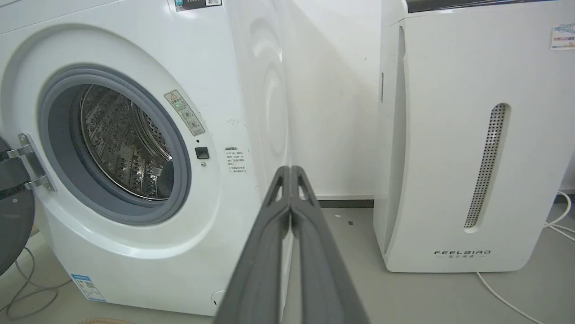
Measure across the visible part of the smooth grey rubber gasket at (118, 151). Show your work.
Real size: about 33.6 cm
Opposite edges: (55, 75), (171, 216)
Size in the image = sqrt((171 - 55)^2 + (216 - 75)^2) = 183 px
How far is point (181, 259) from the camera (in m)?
0.49
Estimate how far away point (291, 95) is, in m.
0.82
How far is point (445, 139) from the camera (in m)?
0.46
